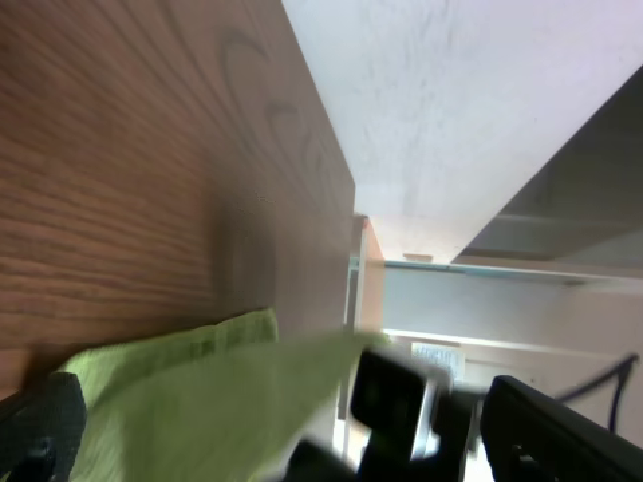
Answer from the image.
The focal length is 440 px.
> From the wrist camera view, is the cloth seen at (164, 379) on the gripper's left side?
yes
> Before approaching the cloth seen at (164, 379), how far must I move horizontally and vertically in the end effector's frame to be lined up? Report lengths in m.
0.058 meters to the left, 0.088 meters down
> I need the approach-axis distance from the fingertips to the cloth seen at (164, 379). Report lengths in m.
0.097 meters
